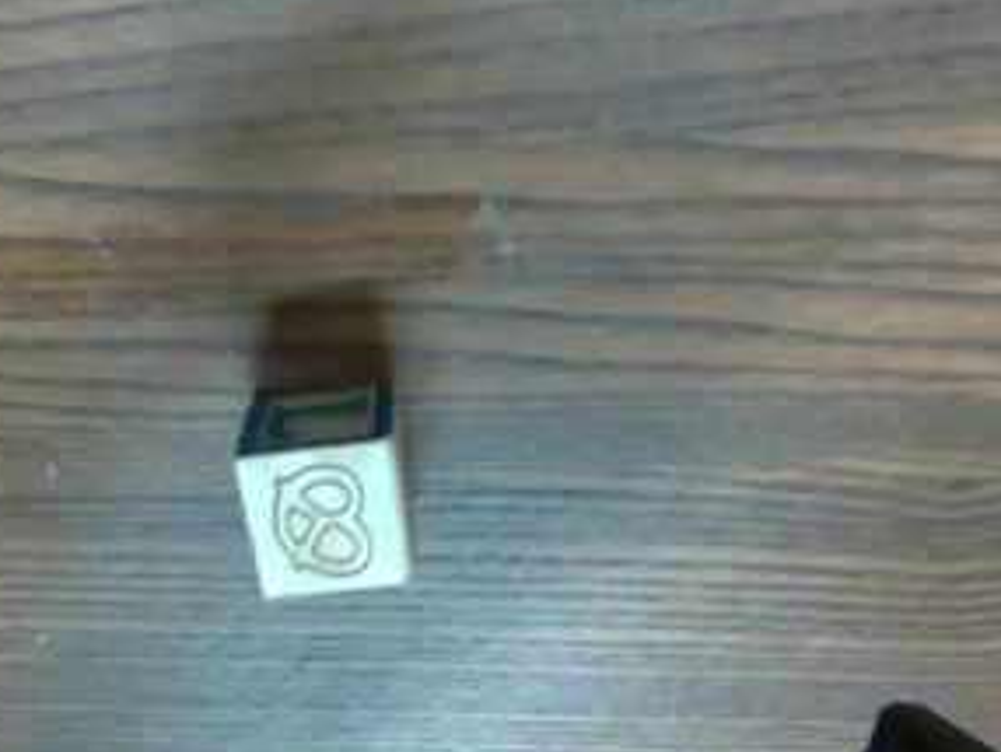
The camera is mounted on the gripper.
Does the pale wooden cube at pixel x=320, y=438 surpass 6 cm in width?
=> no
Say the depth of the pale wooden cube at pixel x=320, y=438. Use cm.
=> 20.9 cm
